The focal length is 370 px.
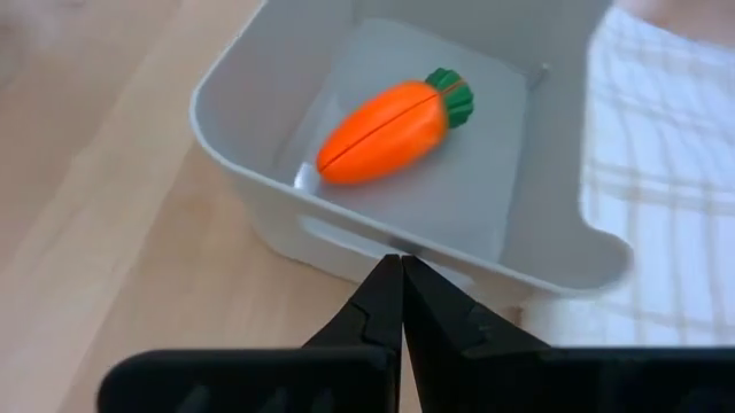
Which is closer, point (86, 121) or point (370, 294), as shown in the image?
point (370, 294)

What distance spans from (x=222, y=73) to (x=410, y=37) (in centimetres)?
15.9

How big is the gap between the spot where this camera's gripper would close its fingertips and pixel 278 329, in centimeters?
7.7

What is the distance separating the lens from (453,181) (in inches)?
7.95

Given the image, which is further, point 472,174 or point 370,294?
point 472,174

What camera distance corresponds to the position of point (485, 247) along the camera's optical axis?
186 mm

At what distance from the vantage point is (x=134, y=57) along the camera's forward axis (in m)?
0.209

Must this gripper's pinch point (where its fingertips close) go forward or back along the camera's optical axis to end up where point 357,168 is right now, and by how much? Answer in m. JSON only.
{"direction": "forward", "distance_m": 0.062}

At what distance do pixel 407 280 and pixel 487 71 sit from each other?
199mm

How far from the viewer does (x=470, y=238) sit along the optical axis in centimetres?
18.8

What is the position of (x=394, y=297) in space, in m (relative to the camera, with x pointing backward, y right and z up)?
(-0.078, 0.005, -0.018)

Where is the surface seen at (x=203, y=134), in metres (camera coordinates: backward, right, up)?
(-0.112, -0.050, 0.023)

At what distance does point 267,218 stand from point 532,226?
11.4 cm

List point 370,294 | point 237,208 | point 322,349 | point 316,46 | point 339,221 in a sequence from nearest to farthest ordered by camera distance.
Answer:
point 322,349
point 370,294
point 339,221
point 237,208
point 316,46

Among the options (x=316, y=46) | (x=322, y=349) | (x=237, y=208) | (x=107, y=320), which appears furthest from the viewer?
(x=316, y=46)

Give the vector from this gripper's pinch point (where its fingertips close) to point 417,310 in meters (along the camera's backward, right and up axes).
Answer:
(0.026, 0.000, -0.003)

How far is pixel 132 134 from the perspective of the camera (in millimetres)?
188

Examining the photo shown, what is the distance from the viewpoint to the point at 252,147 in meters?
0.163

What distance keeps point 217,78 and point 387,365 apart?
4.55 inches

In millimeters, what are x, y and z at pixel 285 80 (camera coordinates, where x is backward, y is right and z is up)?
(-177, -41, 62)

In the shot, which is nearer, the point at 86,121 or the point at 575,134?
the point at 575,134

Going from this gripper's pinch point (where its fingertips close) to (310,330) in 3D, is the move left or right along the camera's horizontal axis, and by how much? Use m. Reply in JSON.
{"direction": "left", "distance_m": 0.036}

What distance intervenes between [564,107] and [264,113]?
0.144m

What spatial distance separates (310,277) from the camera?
170 millimetres

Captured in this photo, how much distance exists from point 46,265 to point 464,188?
196 mm

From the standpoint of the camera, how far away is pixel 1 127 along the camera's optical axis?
7.01 inches

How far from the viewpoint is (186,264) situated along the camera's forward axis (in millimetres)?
164
